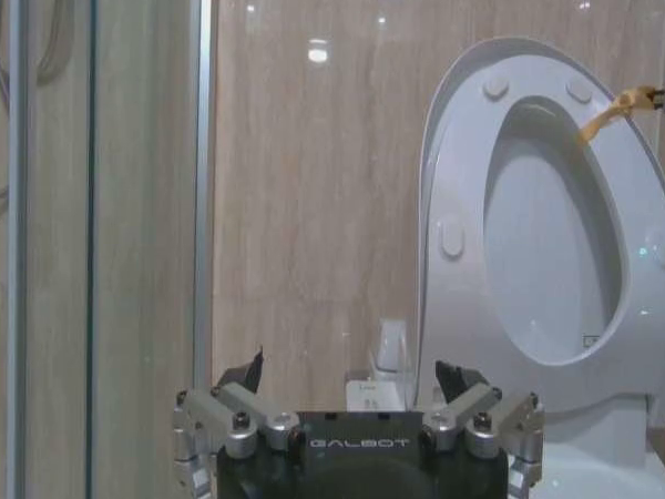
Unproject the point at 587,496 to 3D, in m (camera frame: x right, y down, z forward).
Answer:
(0.347, 0.251, 0.476)

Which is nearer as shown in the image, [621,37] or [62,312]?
[62,312]

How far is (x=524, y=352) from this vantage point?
488 millimetres

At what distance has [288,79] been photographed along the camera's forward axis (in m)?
0.81

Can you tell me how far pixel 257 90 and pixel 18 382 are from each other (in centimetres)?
59.4

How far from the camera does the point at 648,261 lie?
49.7 cm

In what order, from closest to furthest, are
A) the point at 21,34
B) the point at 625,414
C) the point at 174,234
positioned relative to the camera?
the point at 21,34
the point at 625,414
the point at 174,234

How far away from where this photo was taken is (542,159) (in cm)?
58.9

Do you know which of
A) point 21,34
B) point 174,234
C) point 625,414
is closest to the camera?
point 21,34

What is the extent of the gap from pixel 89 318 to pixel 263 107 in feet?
1.59

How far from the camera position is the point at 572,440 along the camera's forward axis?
1.701 ft

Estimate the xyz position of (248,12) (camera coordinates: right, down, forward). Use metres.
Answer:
(-0.186, -0.393, 0.806)

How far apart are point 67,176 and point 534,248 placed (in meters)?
0.63

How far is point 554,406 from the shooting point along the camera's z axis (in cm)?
49.6

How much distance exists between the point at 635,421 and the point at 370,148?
584 millimetres

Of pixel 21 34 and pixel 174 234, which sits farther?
pixel 174 234

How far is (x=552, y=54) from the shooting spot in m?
0.61

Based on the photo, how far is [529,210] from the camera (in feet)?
1.89

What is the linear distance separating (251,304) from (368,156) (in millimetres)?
352

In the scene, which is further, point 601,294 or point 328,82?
point 328,82

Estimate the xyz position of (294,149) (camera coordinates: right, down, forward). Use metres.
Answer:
(-0.085, -0.164, 0.795)

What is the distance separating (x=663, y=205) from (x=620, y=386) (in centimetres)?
20.9

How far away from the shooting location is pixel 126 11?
0.48 metres
